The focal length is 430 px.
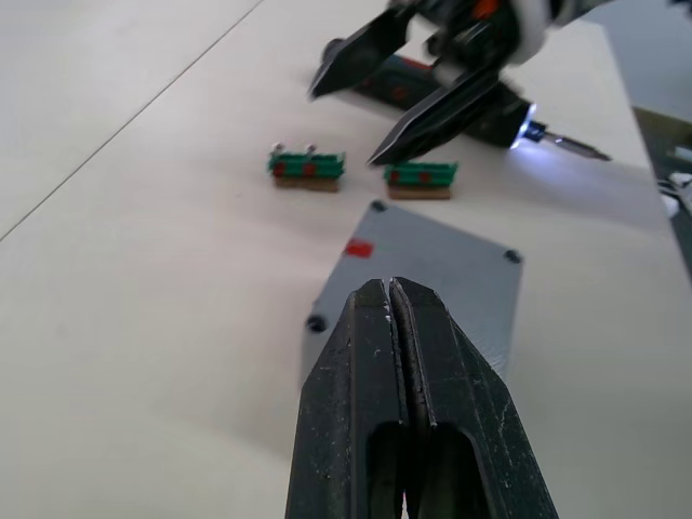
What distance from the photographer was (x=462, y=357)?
0.217ft

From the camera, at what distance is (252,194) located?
10.13 inches

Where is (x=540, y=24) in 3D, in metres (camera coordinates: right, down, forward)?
(0.091, -0.111, 0.198)

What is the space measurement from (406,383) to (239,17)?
426 mm

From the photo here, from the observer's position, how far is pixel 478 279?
0.166 m

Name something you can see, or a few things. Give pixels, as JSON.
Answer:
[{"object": "lid", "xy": [433, 281]}]

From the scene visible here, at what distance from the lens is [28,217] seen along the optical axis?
0.221m

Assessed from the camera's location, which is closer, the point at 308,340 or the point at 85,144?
the point at 308,340

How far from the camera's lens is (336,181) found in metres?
0.270

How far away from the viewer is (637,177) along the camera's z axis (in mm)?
319

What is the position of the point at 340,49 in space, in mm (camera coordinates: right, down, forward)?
(-4, -128, 258)

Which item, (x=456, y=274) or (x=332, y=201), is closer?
(x=456, y=274)

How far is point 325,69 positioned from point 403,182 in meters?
0.088

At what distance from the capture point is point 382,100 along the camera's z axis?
0.317 m

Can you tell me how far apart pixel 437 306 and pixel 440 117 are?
0.182 m

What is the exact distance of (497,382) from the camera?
0.064m

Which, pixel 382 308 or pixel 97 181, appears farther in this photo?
pixel 97 181

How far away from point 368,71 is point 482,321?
0.622 ft
